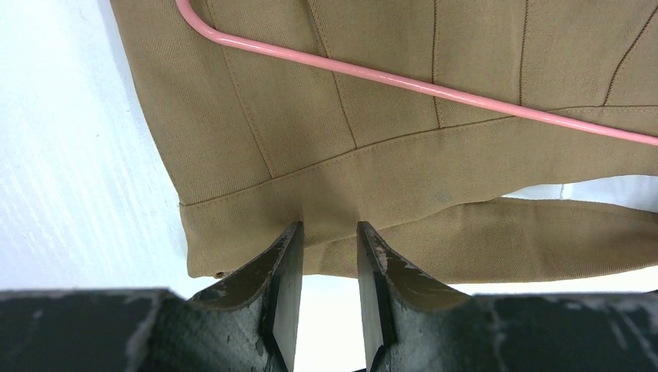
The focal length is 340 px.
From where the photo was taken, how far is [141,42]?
125 millimetres

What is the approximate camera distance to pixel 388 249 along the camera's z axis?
0.352 ft

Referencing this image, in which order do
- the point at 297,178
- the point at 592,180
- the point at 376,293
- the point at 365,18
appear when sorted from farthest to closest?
the point at 592,180 → the point at 297,178 → the point at 365,18 → the point at 376,293

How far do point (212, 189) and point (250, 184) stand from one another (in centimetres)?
1.7

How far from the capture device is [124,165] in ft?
0.491

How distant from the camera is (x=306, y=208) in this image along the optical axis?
0.157 m

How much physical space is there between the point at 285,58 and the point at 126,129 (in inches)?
3.06

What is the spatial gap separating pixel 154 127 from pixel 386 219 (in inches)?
4.35

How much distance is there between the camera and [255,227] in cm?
15.7

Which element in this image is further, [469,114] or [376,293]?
[469,114]

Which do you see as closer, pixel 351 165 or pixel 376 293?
pixel 376 293

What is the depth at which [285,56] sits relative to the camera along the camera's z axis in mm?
132

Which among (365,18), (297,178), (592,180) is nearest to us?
(365,18)

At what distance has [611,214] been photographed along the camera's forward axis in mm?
179

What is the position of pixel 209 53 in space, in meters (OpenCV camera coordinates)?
(-0.049, -0.052, 0.130)

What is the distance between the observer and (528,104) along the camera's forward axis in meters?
0.150

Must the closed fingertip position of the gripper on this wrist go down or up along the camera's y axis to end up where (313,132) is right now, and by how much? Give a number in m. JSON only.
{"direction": "up", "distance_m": 0.043}

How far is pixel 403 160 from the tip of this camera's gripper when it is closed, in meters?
0.047

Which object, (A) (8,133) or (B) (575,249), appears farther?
(B) (575,249)

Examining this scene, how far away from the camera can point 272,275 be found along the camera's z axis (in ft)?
0.285

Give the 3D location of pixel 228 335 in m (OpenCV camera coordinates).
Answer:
(-0.015, 0.021, 0.046)

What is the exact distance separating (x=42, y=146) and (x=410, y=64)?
0.530 feet

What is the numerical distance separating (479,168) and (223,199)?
0.395 ft

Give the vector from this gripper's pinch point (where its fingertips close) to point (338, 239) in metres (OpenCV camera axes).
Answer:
(0.004, 0.008, 0.017)

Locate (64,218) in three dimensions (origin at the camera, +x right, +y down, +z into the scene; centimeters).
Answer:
(-12.4, 1.4, 15.2)

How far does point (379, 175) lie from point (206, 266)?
3.62 inches

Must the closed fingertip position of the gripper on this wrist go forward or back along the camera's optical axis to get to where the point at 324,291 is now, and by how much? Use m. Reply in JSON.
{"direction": "forward", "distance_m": 0.030}
